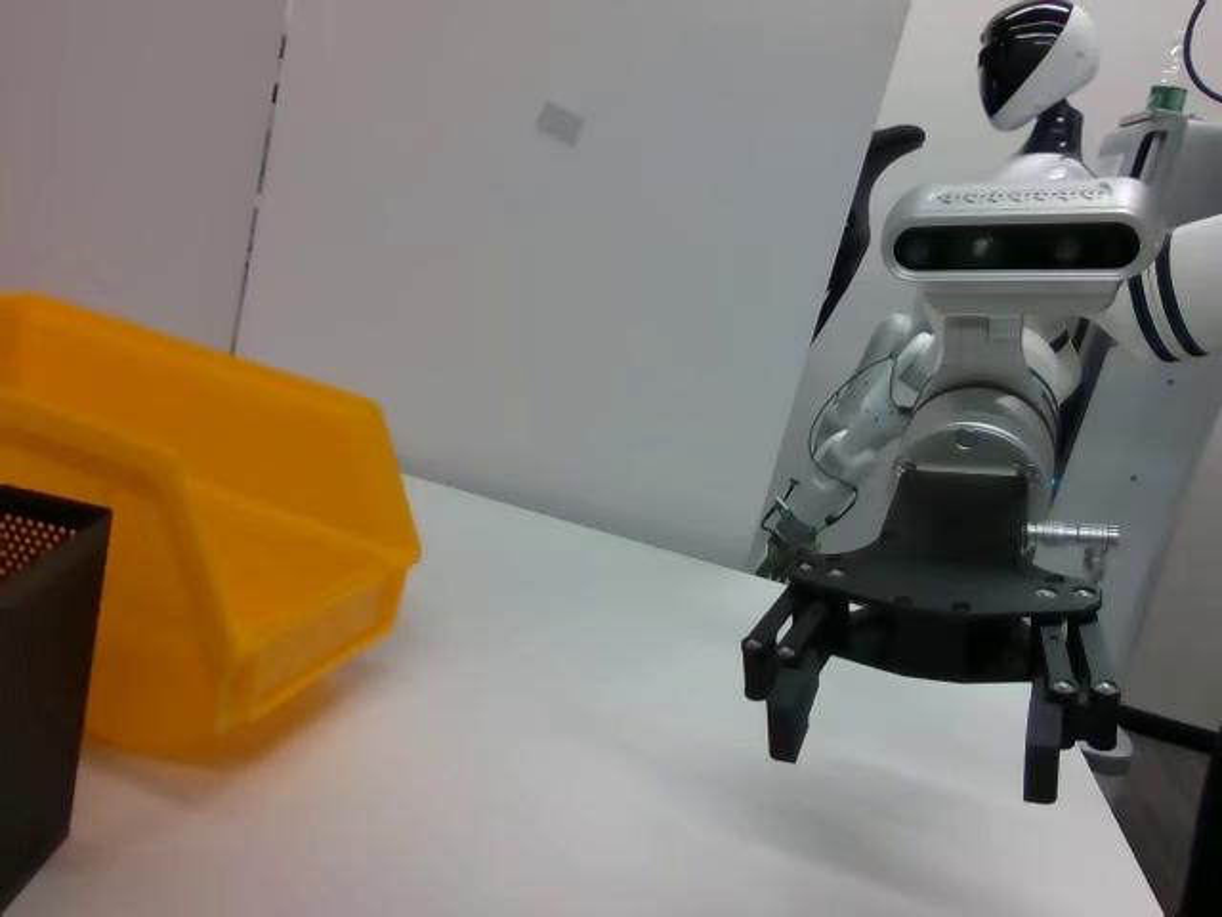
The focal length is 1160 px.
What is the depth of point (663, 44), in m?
0.780
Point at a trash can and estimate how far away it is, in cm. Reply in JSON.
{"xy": [69, 562], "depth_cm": 31.5}
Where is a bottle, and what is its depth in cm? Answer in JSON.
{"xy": [1169, 94], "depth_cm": 201.3}
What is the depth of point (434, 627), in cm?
58.7
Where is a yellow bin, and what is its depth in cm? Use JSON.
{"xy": [264, 545], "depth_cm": 51.9}
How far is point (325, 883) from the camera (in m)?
0.376
